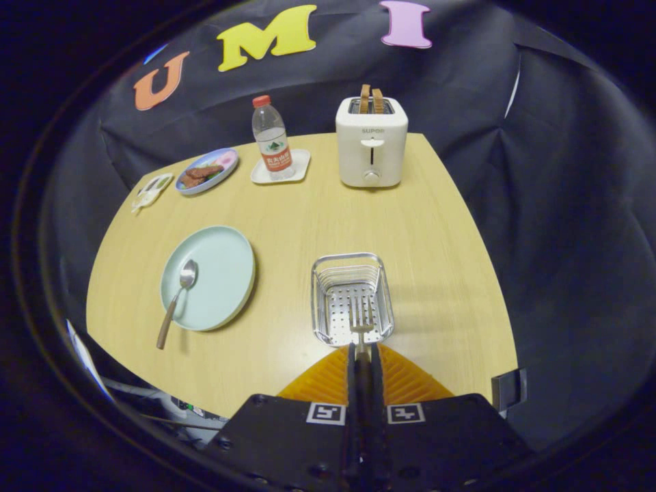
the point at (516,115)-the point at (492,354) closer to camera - The point at (492,354)
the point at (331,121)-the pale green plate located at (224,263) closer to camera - The pale green plate located at (224,263)
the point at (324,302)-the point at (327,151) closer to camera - The point at (324,302)
